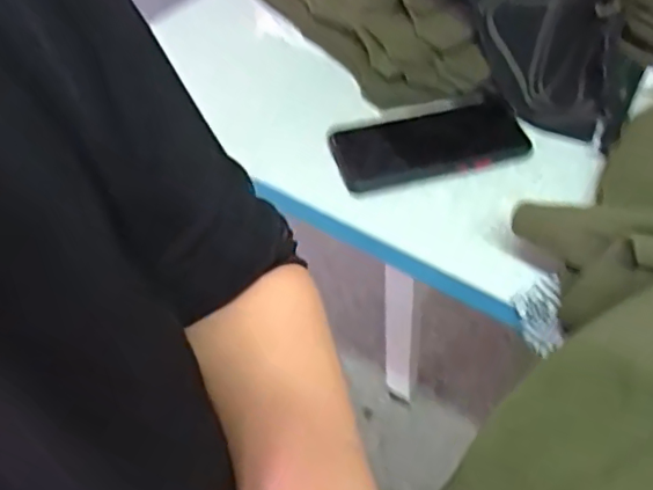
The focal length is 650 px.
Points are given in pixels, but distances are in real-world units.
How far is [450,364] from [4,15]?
118.7cm

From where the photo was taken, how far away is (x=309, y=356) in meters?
0.312

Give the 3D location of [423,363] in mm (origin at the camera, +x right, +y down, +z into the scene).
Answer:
(209, 247, 1312)

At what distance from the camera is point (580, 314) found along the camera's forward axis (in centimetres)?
35.7

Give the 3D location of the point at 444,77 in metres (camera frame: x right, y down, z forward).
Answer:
(0.107, -0.145, 0.569)

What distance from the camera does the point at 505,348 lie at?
48.63 inches

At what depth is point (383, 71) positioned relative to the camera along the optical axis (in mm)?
604

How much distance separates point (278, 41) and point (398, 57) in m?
0.142

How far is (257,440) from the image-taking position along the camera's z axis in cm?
26.6

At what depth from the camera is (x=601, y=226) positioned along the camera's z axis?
377mm

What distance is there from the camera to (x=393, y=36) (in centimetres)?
59.1

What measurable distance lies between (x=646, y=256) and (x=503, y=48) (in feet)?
0.867

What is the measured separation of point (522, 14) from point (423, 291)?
868 mm

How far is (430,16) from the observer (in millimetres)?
561

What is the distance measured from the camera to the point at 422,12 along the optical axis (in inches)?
22.20

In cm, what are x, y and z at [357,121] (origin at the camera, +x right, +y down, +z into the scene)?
(3.2, -10.7, 58.1)
